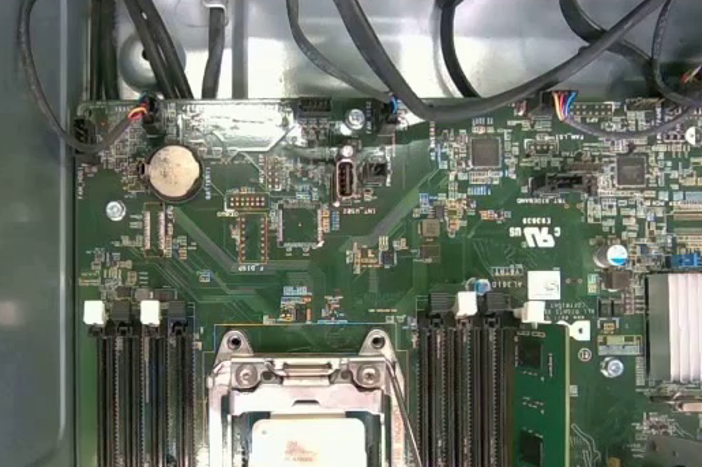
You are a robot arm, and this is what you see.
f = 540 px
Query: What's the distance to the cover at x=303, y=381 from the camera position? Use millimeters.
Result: About 205 mm.
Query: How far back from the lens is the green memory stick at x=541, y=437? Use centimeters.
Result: About 18.8 cm.
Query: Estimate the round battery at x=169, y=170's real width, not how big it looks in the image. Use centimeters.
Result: About 2.0 cm.
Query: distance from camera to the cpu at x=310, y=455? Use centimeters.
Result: About 20.3 cm.
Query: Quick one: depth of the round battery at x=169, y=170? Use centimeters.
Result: About 20.8 cm.
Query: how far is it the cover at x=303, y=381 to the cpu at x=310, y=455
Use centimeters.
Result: About 2.8 cm.
